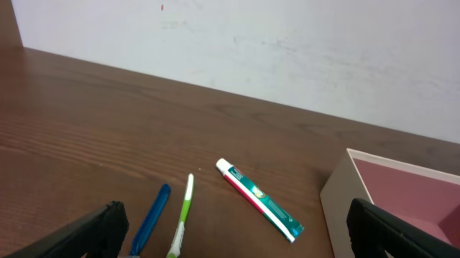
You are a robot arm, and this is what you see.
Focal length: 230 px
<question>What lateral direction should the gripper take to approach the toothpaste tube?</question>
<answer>Right</answer>
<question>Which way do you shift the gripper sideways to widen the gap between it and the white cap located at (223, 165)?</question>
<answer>Right</answer>
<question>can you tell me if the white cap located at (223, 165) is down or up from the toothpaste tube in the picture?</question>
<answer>Up</answer>
